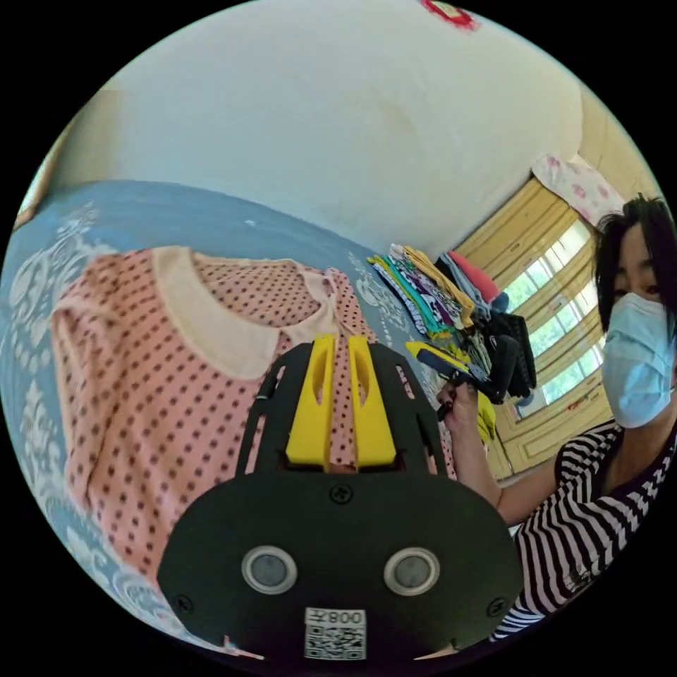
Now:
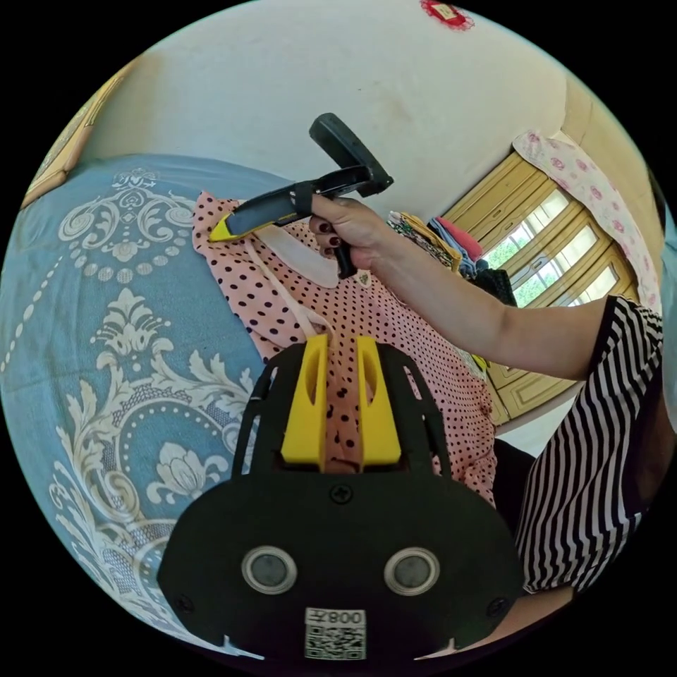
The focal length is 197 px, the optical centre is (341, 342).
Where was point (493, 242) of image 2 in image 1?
[510, 280]
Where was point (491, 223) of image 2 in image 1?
[508, 259]
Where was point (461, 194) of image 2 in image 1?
[477, 226]
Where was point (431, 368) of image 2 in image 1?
hidden
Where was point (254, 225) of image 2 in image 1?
moved
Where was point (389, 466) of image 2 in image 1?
on the gripper
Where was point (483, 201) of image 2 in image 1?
[500, 234]
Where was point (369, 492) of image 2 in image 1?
on the gripper
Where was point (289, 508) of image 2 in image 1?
on the gripper
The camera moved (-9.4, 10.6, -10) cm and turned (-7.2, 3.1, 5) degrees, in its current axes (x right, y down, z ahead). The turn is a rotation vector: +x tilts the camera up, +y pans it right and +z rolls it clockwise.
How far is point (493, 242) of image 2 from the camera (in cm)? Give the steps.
Same point in image 1: (510, 280)
Lens distortion: too large to triangulate
Depth ≈ 109.0 cm
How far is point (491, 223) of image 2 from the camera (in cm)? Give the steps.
Same point in image 1: (508, 259)
Lens distortion: too large to triangulate
Depth ≈ 105.8 cm
